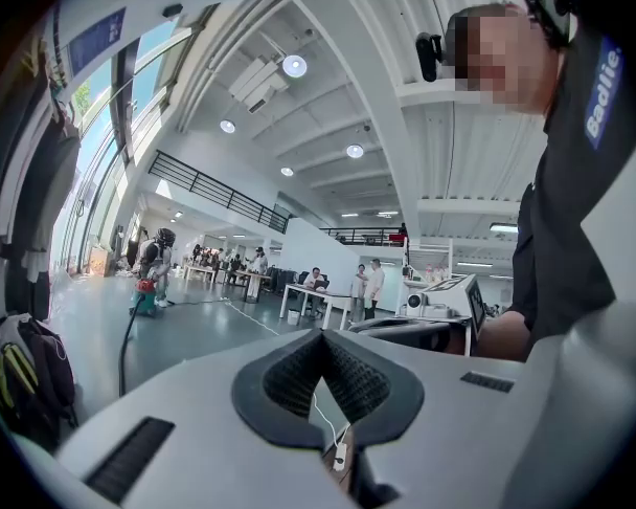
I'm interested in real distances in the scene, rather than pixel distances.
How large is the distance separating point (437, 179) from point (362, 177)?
581.4 centimetres

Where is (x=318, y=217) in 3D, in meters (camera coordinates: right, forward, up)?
(0.032, 10.486, 2.521)

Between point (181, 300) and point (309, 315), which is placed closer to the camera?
point (181, 300)

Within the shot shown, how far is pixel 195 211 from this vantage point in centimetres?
488.5

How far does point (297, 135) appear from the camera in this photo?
5.52 m

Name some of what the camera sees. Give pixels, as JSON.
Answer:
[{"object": "hose", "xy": [123, 348]}, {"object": "vacuum cleaner", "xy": [145, 299]}]

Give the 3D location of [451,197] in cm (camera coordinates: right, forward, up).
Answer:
(228.1, 212.4, 97.5)

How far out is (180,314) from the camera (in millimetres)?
1900

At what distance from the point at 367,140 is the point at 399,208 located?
5.00m

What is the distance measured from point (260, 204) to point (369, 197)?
19.628 feet

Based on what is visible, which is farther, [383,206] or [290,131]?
[383,206]

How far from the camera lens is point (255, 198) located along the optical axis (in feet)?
22.32

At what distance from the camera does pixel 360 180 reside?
7439 millimetres

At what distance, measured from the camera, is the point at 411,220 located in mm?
2779

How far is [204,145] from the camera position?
442.1cm

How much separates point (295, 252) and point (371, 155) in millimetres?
5440

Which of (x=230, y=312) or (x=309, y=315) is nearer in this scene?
(x=230, y=312)

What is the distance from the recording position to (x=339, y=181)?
25.433ft
